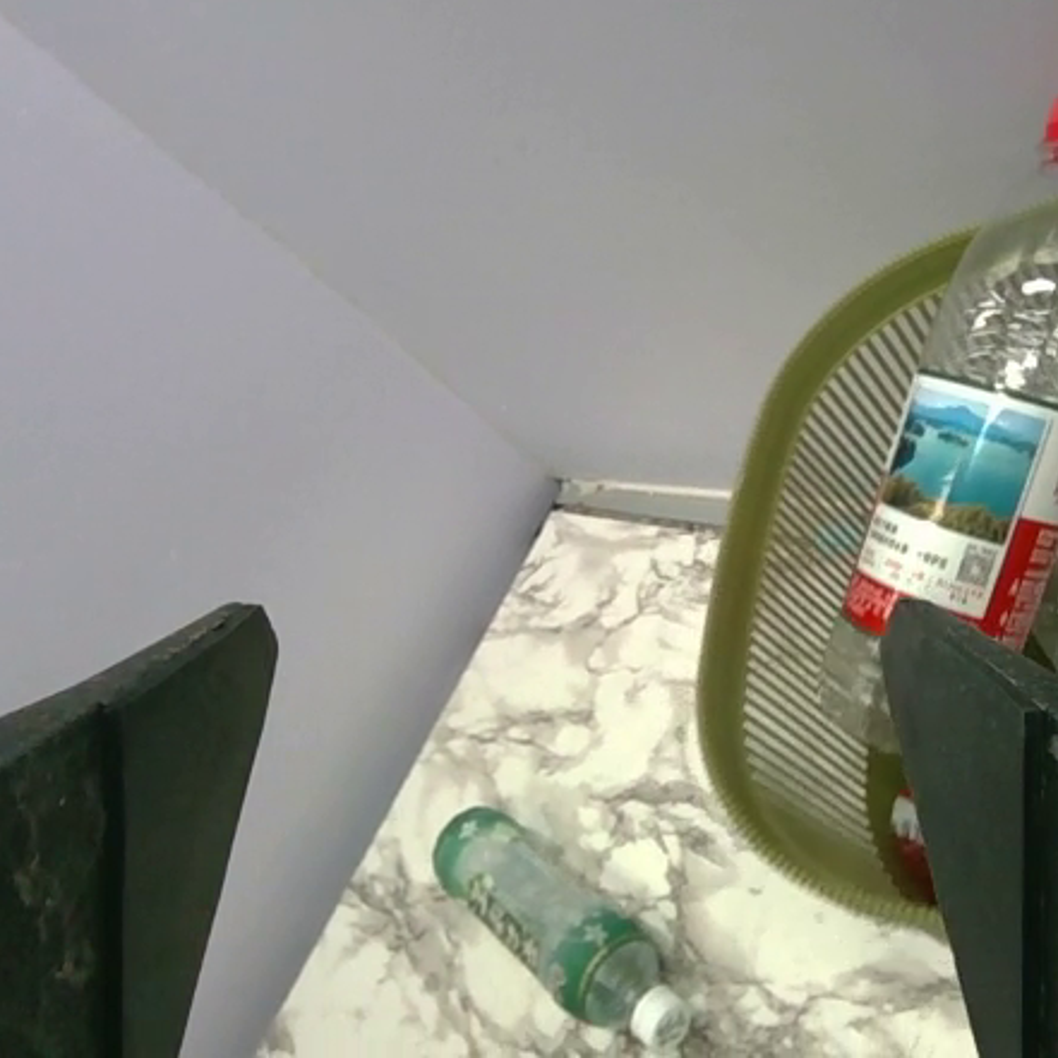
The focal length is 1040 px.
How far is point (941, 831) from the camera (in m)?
0.12
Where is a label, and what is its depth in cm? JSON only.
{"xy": [989, 459], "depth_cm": 33.2}
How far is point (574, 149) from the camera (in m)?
0.53
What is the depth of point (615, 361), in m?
0.72
